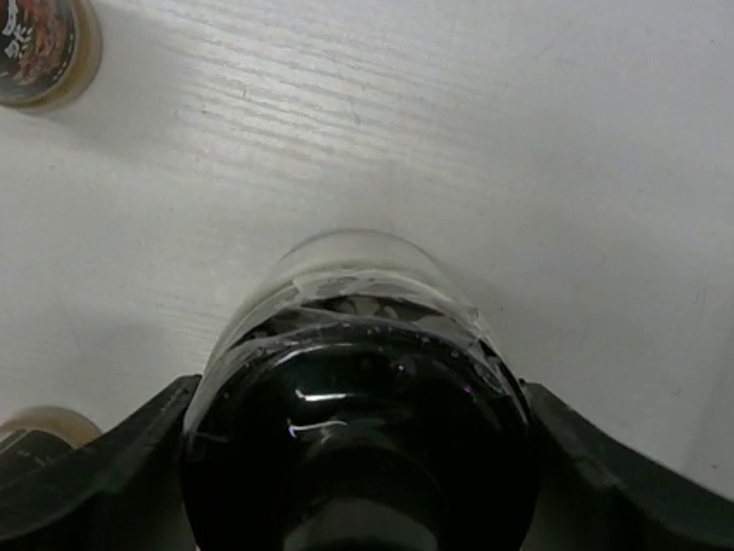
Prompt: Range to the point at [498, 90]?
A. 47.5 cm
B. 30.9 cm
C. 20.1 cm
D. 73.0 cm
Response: C

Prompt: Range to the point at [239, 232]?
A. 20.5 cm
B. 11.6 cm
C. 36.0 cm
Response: A

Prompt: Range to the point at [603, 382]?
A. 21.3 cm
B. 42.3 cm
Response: A

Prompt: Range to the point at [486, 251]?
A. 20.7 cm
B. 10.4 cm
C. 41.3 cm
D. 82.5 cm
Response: A

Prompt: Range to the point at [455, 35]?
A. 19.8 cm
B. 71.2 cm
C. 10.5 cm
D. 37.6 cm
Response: A

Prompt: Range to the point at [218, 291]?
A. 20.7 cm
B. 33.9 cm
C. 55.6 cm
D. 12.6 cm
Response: A

